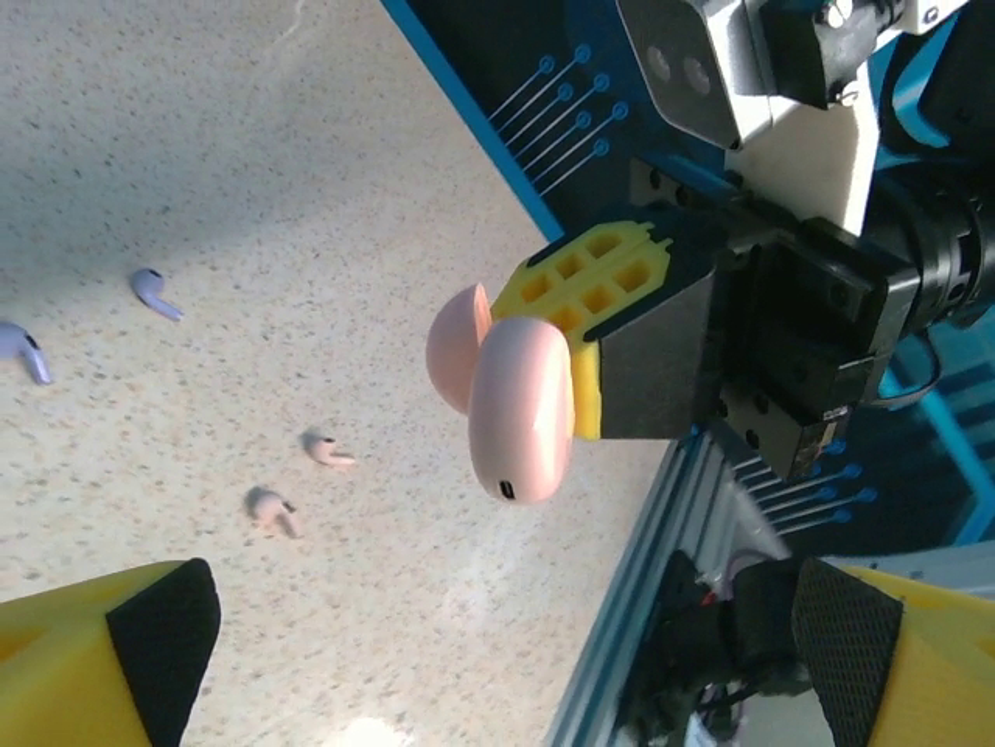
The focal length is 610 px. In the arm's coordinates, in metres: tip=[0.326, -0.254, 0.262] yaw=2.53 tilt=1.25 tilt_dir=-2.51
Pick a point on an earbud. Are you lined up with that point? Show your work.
Earbud: at (146, 280)
Where the gripper would land if lowered straight down: (75, 728)
Gap right in the image: about -0.050 m (measured in the arm's xy plane; from this camera angle, the point appears right of the landing spot)
Gap up in the image: about 0.207 m
Image right, in the arm's axes = (cos(yaw), sin(yaw)) = (cos(2.53), sin(2.53)) = (-0.819, 0.574)
Image up, in the arm's axes = (-sin(yaw), cos(yaw)) = (-0.574, -0.819)
Move = gap right * image right + gap up * image up = -0.050 * (-0.819, 0.574) + 0.207 * (-0.574, -0.819) = (-0.078, -0.198) m
New position = tip + move = (0.326, -0.254) + (-0.078, -0.198) = (0.248, -0.452) m
Length of the move = sqrt((-0.078)^2 + (-0.198)^2) = 0.213 m
Lined up (within 0.02 m)? 0.213 >= 0.02, so no
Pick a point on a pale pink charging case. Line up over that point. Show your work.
Pale pink charging case: at (520, 413)
Where the gripper would land if lowered straight down: (75, 728)
Gap right in the image: about 0.012 m
Gap up in the image: about 0.042 m
Image right, in the arm's axes = (cos(yaw), sin(yaw)) = (cos(2.53), sin(2.53)) = (-0.819, 0.574)
Image up, in the arm's axes = (-sin(yaw), cos(yaw)) = (-0.574, -0.819)
Move = gap right * image right + gap up * image up = 0.012 * (-0.819, 0.574) + 0.042 * (-0.574, -0.819) = (-0.034, -0.028) m
New position = tip + move = (0.326, -0.254) + (-0.034, -0.028) = (0.292, -0.282) m
Length of the move = sqrt((-0.034)^2 + (-0.028)^2) = 0.044 m
Lined up before the move (within 0.02 m)? 0.044 >= 0.02, so no
